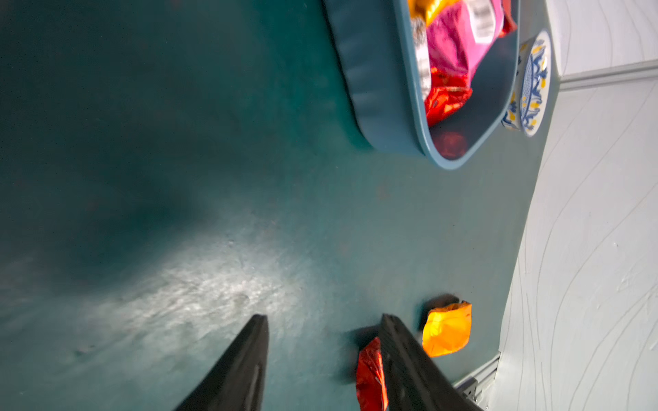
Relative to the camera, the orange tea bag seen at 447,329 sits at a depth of 32 centimetres.
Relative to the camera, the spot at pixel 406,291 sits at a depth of 27 centimetres.
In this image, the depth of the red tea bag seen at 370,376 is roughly 22 centimetres.
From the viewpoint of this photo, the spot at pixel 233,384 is 6 centimetres away.
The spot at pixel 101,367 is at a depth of 11 centimetres.
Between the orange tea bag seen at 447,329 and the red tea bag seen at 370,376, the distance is 17 centimetres.
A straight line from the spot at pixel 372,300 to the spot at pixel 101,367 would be 20 centimetres long.
